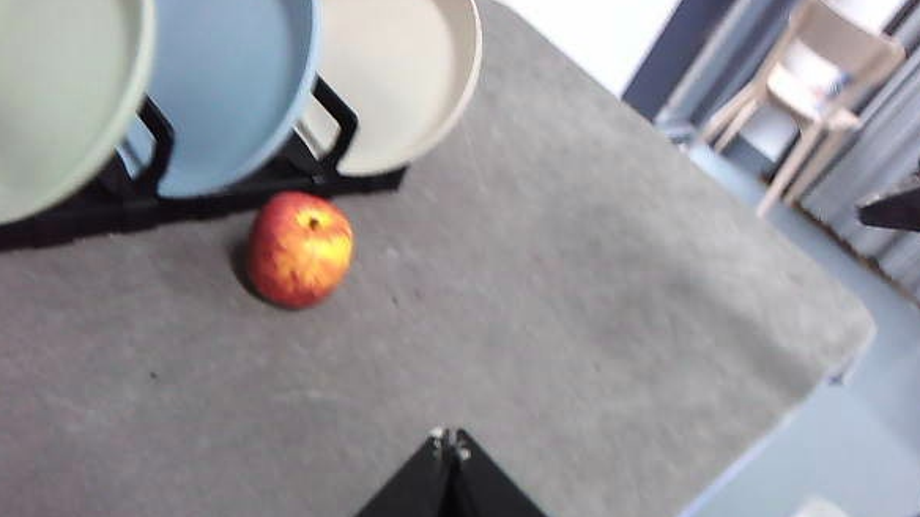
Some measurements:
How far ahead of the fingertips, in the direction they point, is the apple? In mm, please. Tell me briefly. Still 331 millimetres.
